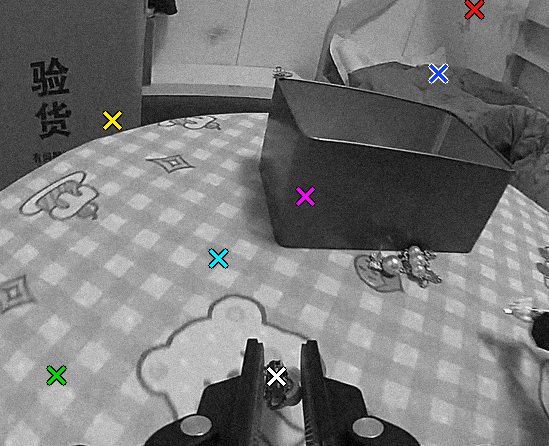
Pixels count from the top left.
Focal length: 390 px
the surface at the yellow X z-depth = 37.5 inches.
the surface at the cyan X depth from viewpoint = 7.9 inches.
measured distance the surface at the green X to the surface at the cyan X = 4.0 inches.
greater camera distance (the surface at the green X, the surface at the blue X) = The surface at the blue X.
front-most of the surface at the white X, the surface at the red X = The surface at the white X.
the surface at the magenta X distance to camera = 7.7 inches.
